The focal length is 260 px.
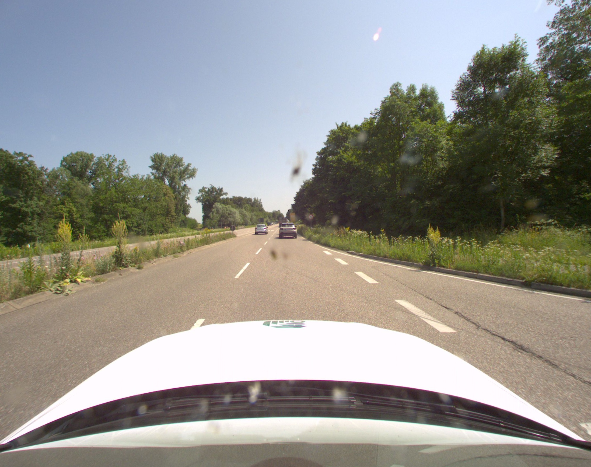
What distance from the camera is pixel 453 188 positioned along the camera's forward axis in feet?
55.4

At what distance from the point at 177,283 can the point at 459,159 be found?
1560 cm

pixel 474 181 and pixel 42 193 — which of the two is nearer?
pixel 474 181

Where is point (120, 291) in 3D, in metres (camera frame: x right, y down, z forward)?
(-4.06, 1.32, 5.86)

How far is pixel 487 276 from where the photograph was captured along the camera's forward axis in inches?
284

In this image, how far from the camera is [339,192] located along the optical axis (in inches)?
1270

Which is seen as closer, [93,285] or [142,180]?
[93,285]

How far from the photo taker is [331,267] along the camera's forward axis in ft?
29.8

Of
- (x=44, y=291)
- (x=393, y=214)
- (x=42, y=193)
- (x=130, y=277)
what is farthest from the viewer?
(x=42, y=193)

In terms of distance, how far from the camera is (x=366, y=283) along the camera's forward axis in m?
6.86

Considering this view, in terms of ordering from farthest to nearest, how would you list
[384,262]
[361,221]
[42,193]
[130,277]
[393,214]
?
[42,193], [361,221], [393,214], [384,262], [130,277]

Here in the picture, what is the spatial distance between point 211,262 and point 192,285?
4003 mm

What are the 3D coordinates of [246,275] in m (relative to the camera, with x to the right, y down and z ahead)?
(-1.50, 1.23, 7.86)

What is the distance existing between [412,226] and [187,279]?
16.7 meters

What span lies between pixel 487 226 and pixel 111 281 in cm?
1878

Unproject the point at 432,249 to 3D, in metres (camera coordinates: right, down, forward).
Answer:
(4.38, 0.51, 8.74)

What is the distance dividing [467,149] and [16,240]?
74984 millimetres

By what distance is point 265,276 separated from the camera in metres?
7.64

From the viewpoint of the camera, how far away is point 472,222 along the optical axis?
635 inches

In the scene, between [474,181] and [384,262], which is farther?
[474,181]

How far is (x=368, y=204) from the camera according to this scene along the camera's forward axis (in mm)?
27255

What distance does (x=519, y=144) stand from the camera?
1367 centimetres

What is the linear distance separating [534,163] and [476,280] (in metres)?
11.0
